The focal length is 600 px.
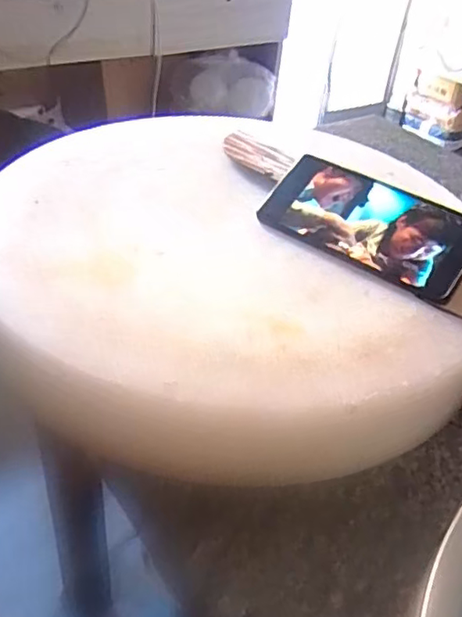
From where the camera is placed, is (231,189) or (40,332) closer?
(40,332)

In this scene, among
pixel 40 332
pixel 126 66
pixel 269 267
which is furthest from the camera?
pixel 126 66

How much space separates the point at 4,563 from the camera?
1.06 metres

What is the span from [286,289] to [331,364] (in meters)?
0.07

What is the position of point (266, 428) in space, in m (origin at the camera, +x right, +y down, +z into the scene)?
(0.020, 0.068, 0.341)

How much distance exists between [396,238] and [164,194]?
0.641ft

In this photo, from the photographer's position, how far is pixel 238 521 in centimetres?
35.3

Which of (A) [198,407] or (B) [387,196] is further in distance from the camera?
(B) [387,196]

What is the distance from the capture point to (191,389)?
0.34 metres

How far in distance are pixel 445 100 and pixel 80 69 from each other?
1627 millimetres

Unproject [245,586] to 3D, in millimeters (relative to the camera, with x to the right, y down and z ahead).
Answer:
(7, 147, 323)

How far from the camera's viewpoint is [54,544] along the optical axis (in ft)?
3.52

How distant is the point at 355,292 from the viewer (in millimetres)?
413

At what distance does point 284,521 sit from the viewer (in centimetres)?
35.4

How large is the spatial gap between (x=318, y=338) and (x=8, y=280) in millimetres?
206

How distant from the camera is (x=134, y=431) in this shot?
1.158 ft

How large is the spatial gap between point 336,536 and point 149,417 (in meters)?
0.13

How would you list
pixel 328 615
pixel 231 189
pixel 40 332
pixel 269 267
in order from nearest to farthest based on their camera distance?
pixel 328 615, pixel 40 332, pixel 269 267, pixel 231 189

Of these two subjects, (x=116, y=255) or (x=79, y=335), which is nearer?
(x=79, y=335)

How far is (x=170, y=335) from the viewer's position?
0.37 m

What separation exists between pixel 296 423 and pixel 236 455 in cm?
4.1

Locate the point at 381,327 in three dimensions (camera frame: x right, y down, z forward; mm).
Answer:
(96, 12, 387)

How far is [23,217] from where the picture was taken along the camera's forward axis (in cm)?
46.2
